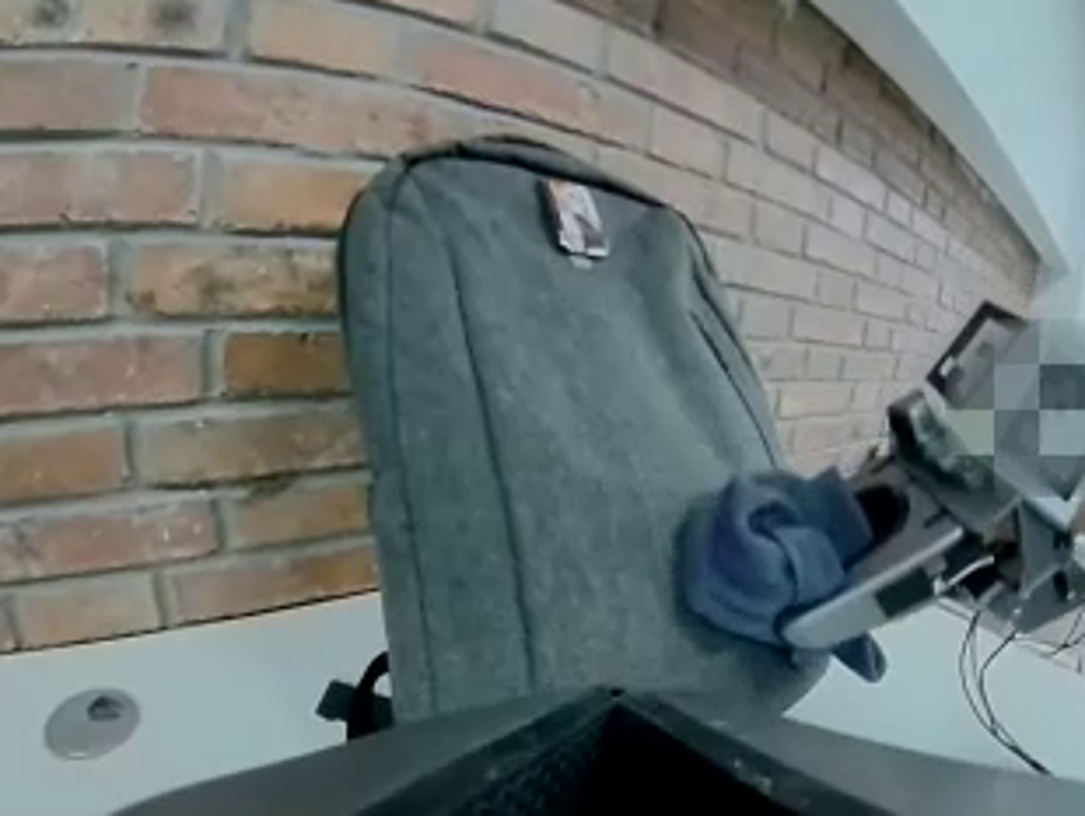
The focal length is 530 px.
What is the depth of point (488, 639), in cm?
20.8
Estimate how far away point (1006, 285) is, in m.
1.435
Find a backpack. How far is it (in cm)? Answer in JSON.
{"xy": [558, 386], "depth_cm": 26.9}
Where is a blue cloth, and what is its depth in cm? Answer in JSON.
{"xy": [778, 541], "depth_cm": 24.4}
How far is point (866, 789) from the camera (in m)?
0.064
